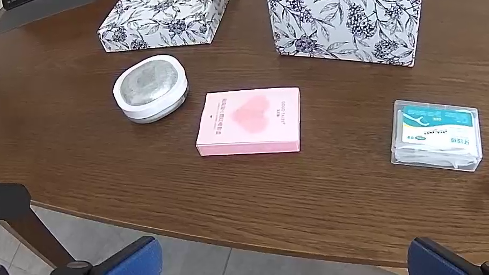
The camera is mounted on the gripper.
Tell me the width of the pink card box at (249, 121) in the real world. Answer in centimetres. 9.4 centimetres.
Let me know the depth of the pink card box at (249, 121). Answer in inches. 14.3 inches.
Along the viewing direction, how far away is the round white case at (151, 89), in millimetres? 388 millimetres.
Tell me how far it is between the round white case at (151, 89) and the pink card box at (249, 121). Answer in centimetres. 11.3 centimetres.
